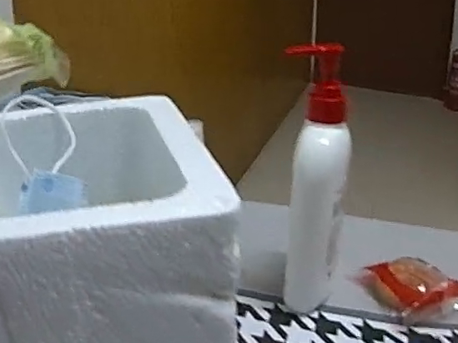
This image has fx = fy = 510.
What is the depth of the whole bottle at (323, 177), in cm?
36.4
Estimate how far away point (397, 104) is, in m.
3.39
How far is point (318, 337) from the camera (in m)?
0.36
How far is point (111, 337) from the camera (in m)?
0.22
